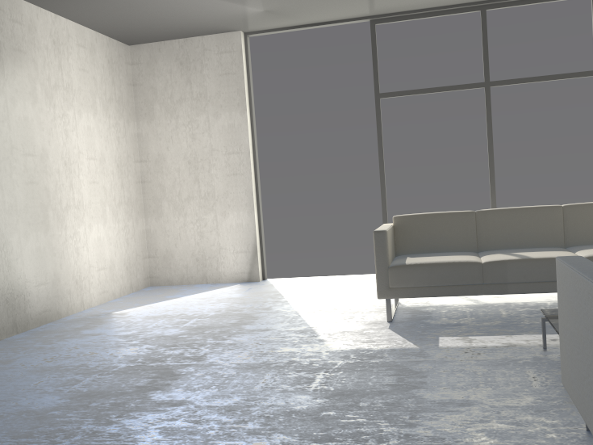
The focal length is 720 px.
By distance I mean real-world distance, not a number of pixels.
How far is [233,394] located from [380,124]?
14.4 ft

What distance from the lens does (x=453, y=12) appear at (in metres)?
6.87

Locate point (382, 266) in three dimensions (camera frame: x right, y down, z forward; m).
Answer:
(0.55, 0.28, 4.58)

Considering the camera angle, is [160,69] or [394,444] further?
[160,69]

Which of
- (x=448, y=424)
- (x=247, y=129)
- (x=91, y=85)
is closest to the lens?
(x=448, y=424)

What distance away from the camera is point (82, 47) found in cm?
636

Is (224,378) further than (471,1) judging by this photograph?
No

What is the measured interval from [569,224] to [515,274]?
77 centimetres

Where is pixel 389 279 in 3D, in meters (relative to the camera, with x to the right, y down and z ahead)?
(0.59, 0.37, 4.57)

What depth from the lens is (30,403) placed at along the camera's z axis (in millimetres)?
3217

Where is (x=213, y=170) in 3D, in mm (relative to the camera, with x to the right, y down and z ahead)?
(-844, -531, 7244)

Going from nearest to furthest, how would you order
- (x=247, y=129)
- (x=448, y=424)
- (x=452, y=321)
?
(x=448, y=424) < (x=452, y=321) < (x=247, y=129)

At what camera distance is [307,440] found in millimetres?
2509

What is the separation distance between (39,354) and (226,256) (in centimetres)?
311

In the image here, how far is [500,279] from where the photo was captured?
14.5ft

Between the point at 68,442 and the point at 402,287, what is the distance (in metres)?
2.49

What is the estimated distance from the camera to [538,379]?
309cm

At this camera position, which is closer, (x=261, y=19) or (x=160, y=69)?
(x=261, y=19)

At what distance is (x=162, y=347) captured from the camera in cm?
427

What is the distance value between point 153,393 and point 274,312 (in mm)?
2075

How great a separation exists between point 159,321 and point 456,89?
3627mm

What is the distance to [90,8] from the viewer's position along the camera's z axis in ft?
19.2

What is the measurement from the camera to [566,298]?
7.41 feet
